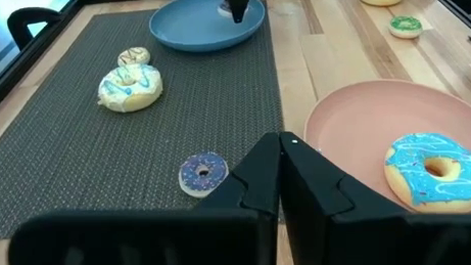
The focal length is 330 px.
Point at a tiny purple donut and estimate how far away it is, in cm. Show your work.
Pixel: (203, 169)
Opposite edges: (184, 190), (219, 155)
Size in pixels = sqrt((219 - 184)^2 + (190 - 155)^2) = 49 px
Real size: about 4.9 cm
Distance = focal length * real size / size in pixels = 330 * 4.9 / 49 = 33.0 cm
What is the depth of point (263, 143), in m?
0.096
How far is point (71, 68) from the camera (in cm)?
53.5
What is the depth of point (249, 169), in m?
0.077
